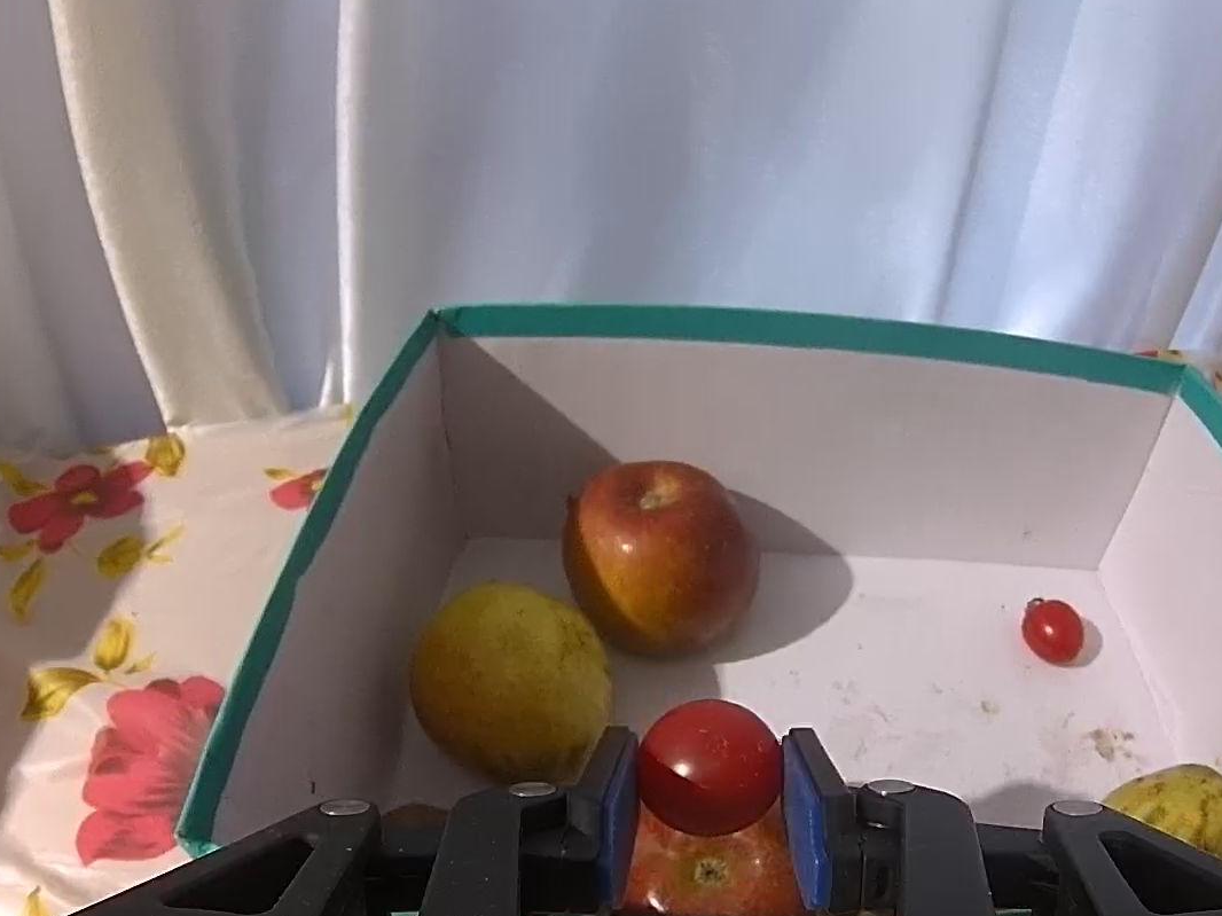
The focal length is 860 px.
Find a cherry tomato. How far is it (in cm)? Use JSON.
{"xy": [711, 772], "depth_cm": 14.1}
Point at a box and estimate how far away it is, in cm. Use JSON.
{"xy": [921, 483], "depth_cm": 32.9}
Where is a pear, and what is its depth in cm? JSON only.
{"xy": [1189, 803], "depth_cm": 20.7}
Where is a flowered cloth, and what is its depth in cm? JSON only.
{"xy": [16, 637], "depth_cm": 28.6}
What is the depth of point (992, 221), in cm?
42.9
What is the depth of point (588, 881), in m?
0.099
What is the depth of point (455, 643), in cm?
24.5
